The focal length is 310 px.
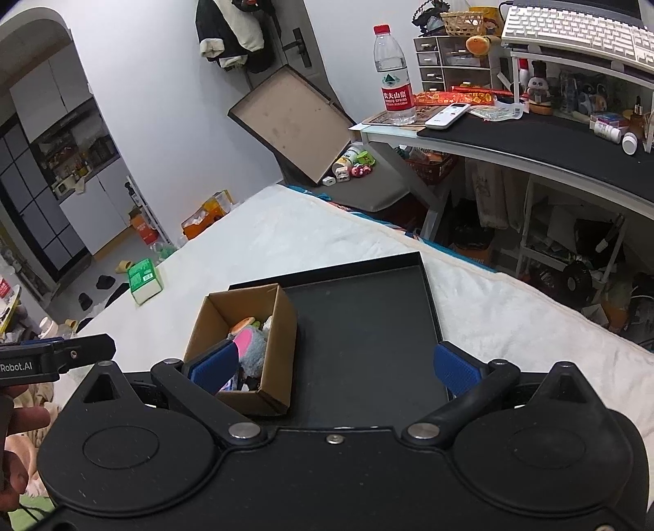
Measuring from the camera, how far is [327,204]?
779 mm

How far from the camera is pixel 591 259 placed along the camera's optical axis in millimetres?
537

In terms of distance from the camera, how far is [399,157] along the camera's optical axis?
2.188 ft

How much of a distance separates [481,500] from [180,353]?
0.619 meters

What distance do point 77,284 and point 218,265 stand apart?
2388 millimetres

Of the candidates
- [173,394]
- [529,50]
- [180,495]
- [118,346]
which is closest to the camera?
[180,495]

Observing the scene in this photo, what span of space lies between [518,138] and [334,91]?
35.68 inches

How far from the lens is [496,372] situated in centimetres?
8.5

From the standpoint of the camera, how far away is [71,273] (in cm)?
225.7

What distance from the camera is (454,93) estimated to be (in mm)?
564

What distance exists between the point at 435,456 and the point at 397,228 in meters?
0.610

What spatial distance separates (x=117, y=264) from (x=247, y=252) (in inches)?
74.93

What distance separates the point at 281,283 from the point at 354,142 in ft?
2.285

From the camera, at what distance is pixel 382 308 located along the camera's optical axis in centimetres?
49.1

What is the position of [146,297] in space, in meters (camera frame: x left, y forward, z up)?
(0.518, 0.729, -0.078)

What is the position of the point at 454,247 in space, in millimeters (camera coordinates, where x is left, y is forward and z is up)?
(-363, 859, 68)

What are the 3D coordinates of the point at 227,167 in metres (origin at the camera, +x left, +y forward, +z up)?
(0.631, 1.661, 0.608)

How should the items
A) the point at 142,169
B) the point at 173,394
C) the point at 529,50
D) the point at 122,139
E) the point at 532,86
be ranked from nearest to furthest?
the point at 173,394, the point at 529,50, the point at 532,86, the point at 122,139, the point at 142,169

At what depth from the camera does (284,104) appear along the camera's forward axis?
92.6cm

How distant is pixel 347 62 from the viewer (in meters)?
0.944

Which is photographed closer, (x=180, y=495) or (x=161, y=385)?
(x=180, y=495)

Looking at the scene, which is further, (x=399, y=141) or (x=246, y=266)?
(x=246, y=266)

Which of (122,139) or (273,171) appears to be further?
(273,171)
